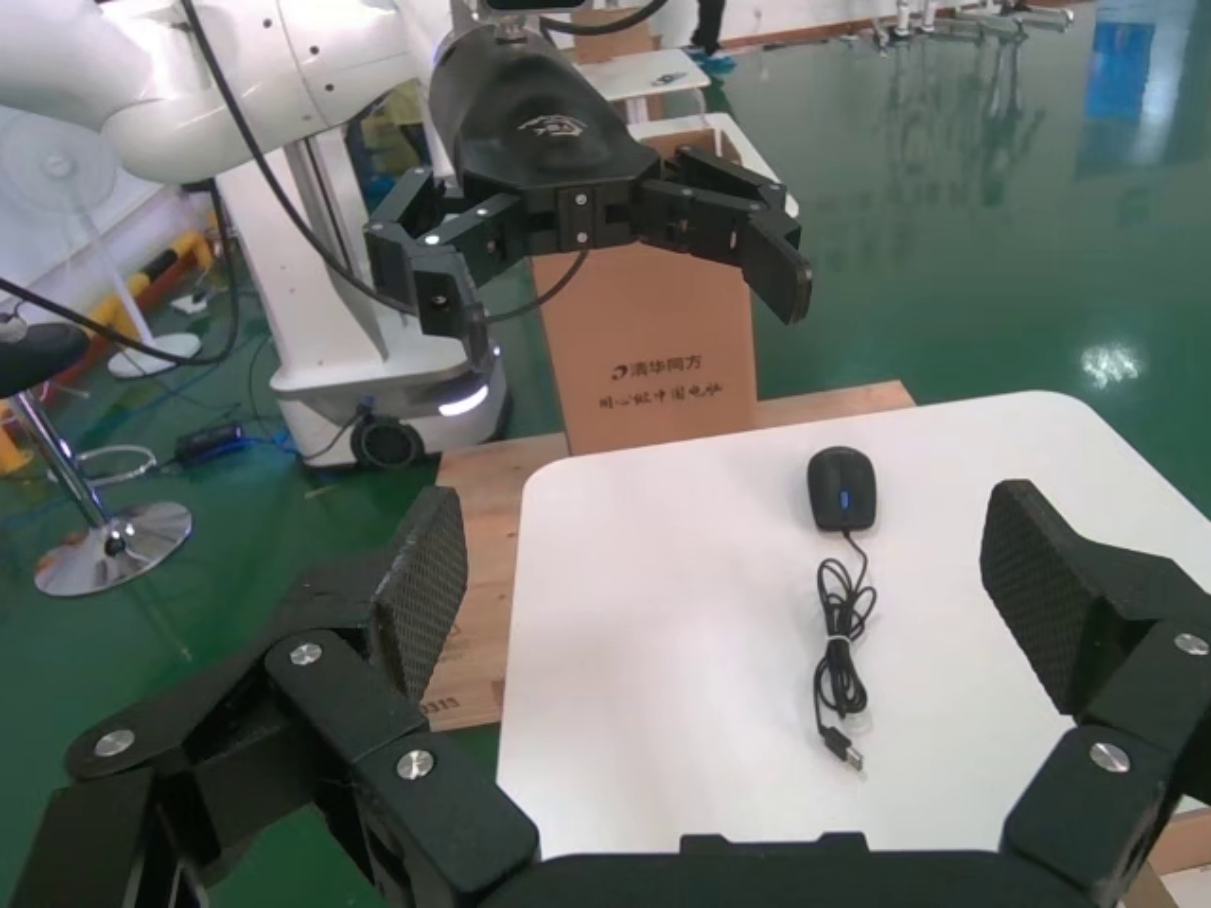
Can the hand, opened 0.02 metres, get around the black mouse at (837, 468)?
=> no
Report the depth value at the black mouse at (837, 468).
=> Looks like 738 millimetres.
